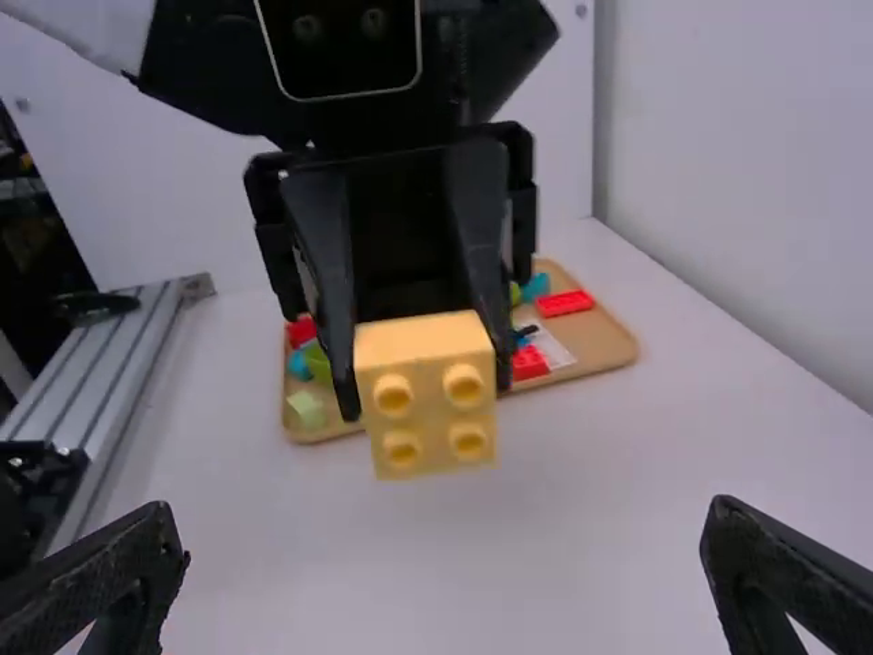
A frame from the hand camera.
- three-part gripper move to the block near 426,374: Left by 0.1 inches, up by 0.6 inches, forward by 1.2 inches.
